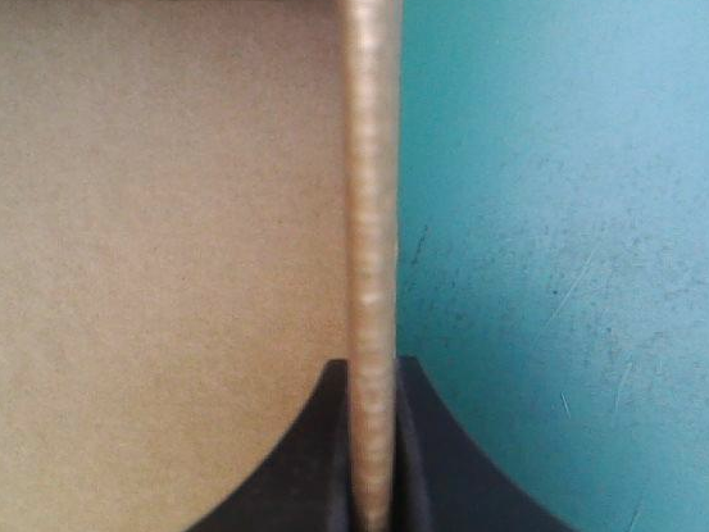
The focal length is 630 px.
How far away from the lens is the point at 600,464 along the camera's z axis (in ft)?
1.005

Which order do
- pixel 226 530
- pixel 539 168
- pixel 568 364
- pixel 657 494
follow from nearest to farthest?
1. pixel 226 530
2. pixel 657 494
3. pixel 568 364
4. pixel 539 168

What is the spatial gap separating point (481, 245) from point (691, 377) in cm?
12.1

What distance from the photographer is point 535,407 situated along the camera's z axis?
32.3cm

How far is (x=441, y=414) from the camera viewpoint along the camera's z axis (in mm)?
97

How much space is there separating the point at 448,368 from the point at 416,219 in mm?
89

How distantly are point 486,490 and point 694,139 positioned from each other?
31.2 cm

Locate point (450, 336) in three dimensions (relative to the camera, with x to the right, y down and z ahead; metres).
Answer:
(0.053, 0.039, 0.348)

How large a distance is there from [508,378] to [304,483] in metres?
0.269

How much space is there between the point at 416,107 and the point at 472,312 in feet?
0.444

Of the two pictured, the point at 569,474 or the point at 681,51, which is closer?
the point at 569,474

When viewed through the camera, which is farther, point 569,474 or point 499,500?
point 569,474

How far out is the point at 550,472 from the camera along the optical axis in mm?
313

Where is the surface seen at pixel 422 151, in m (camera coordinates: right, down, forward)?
(0.041, -0.070, 0.382)

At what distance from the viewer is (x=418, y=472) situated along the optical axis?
3.23 inches

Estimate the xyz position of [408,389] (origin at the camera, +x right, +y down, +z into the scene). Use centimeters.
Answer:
(0.9, 2.0, 10.4)

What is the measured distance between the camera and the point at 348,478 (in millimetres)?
83

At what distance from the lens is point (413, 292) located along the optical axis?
362 mm

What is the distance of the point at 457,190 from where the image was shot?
1.207 feet

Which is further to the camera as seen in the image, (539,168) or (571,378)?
(539,168)

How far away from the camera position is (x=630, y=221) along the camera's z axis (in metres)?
0.330

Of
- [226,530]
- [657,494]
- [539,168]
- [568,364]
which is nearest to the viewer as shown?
[226,530]

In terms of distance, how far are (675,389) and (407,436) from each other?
25.9 cm
